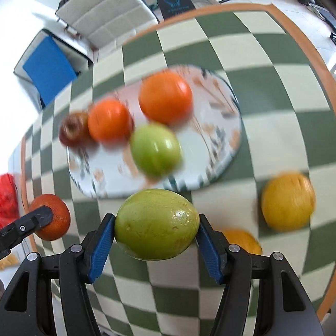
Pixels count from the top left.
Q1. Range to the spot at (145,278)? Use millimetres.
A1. 216 millimeters

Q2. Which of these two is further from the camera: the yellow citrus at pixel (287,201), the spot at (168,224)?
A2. the yellow citrus at pixel (287,201)

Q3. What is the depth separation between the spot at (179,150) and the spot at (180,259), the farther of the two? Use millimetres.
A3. 30 millimeters

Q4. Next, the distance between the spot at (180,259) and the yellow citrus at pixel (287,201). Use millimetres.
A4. 159 millimeters

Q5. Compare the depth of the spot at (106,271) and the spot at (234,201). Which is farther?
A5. the spot at (106,271)

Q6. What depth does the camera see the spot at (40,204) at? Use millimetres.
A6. 125 millimeters

